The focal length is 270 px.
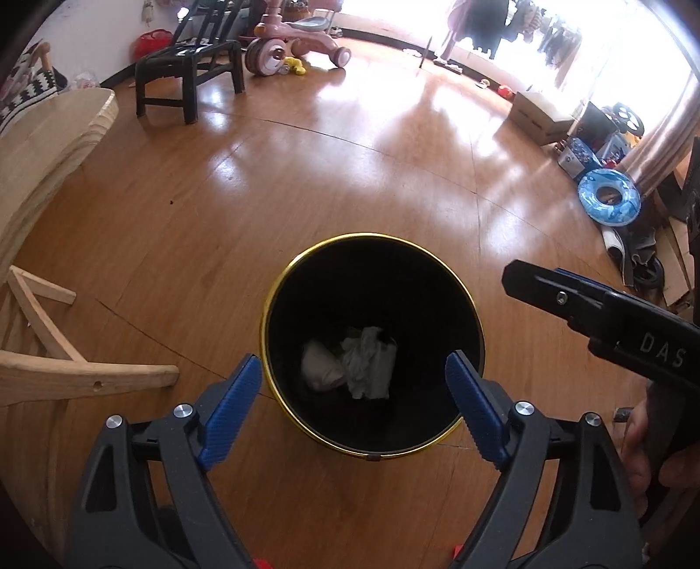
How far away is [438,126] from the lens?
1.073 meters

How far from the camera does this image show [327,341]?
452 mm

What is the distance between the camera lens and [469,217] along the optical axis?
30.81 inches

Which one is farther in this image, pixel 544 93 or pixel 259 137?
pixel 544 93

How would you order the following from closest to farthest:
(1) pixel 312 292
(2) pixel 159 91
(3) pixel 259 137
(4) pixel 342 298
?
(1) pixel 312 292, (4) pixel 342 298, (3) pixel 259 137, (2) pixel 159 91

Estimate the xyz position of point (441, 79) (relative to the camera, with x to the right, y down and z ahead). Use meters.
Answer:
(0.726, -1.639, 1.616)

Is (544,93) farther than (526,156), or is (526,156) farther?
(544,93)

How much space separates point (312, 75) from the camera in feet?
3.699

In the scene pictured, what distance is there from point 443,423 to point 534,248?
2.753 feet

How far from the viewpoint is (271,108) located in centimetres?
87.7

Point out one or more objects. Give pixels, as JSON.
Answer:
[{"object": "blue swim ring", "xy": [608, 197]}, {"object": "light wooden chair", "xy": [48, 145]}]

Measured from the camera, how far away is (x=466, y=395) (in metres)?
0.090

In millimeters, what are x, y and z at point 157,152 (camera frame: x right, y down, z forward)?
(-662, -444, 660)

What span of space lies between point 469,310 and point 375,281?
0.143m

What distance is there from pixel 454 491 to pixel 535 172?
1.539 m

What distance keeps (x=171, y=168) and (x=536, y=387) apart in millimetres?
1225

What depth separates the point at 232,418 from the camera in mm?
82

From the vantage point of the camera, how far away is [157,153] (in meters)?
0.658
